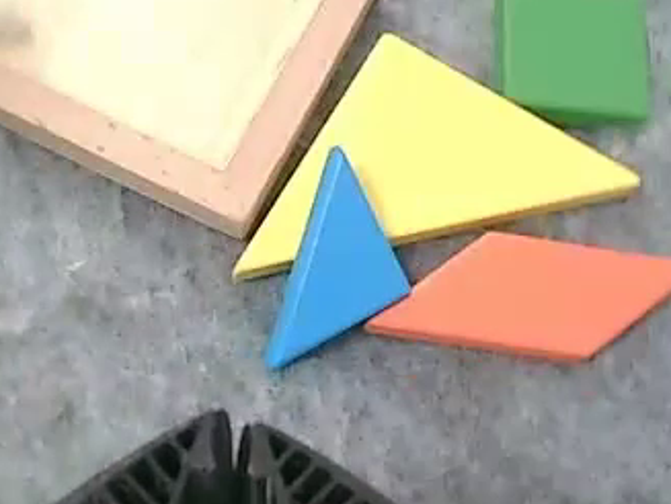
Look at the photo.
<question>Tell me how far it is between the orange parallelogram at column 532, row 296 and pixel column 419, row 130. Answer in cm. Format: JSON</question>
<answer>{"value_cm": 4.6}</answer>
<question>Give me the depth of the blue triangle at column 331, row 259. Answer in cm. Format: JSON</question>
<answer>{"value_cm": 19.7}</answer>
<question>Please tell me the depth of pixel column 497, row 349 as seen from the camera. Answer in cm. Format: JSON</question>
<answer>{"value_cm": 20.1}</answer>
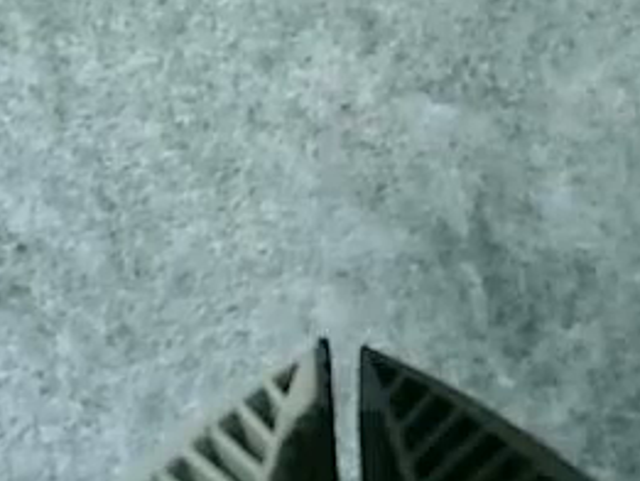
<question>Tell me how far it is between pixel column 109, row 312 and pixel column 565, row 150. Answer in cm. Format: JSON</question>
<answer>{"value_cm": 7.3}</answer>
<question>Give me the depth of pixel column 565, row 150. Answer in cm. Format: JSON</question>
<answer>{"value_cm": 15.4}</answer>
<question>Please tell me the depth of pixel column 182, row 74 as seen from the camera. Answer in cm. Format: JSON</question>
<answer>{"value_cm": 17.4}</answer>
